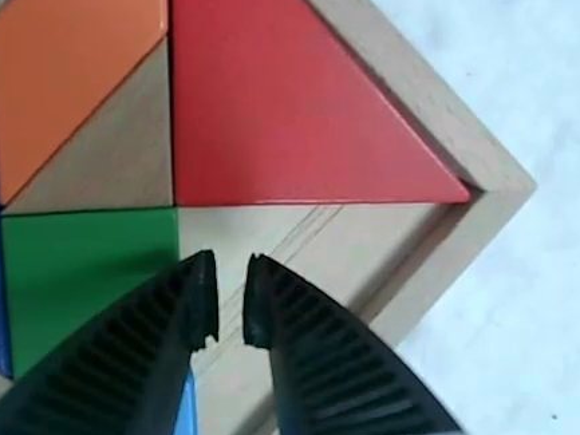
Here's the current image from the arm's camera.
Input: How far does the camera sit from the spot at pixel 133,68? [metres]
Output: 0.120
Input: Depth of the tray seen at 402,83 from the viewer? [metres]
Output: 0.135
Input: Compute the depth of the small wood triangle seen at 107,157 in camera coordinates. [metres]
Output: 0.121
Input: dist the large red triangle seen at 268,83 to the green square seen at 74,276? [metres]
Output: 0.057
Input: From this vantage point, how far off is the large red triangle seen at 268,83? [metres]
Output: 0.128
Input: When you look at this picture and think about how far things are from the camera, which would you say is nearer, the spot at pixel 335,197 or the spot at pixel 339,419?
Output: spot at pixel 339,419
